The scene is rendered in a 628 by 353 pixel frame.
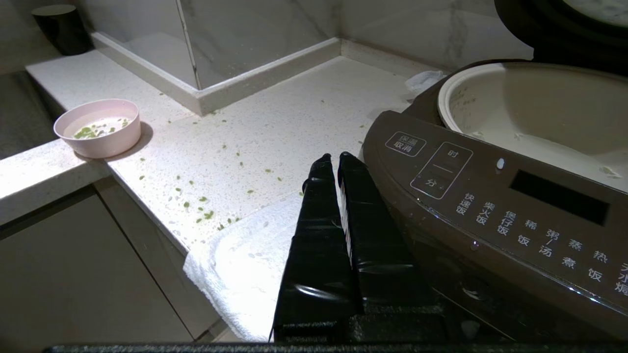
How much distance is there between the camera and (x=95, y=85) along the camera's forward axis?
658mm

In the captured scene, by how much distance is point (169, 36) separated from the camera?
0.536 m

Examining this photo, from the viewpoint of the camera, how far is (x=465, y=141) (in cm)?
20.0

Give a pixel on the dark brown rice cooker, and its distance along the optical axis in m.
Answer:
(495, 205), 0.166 m

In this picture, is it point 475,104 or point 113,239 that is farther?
point 113,239

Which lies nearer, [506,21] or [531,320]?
[531,320]

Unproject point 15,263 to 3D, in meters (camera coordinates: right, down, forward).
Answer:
(-0.466, 0.133, 0.485)

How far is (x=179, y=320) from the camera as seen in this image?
86.3 centimetres

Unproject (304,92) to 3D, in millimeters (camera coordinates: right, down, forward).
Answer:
(-27, -174, 649)

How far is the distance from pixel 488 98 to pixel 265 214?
0.303 meters

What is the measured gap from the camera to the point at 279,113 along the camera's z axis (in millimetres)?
586

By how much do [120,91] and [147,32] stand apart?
13.9cm

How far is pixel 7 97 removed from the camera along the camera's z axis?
2.382 feet

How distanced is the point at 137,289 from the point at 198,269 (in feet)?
1.515

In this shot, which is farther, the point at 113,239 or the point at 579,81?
the point at 113,239

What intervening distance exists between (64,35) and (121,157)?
0.478m

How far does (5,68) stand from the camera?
2.346 ft

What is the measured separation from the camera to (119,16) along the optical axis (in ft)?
2.077
